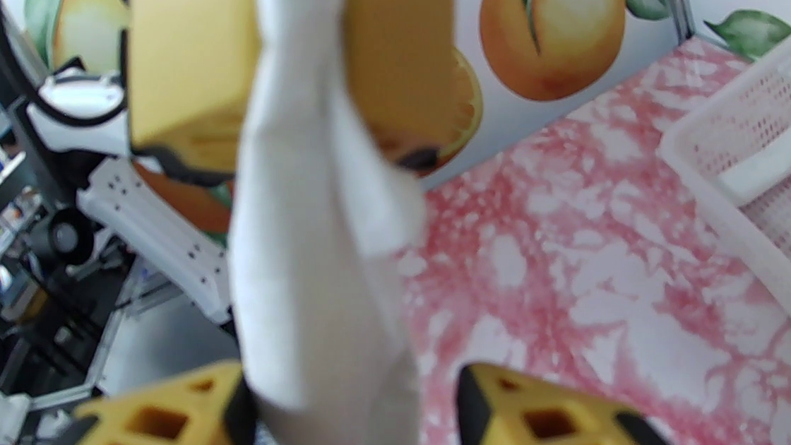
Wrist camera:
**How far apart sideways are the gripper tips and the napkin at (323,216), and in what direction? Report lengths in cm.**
left by 0.7 cm

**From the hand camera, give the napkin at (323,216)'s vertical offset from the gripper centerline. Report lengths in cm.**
up by 4.5 cm

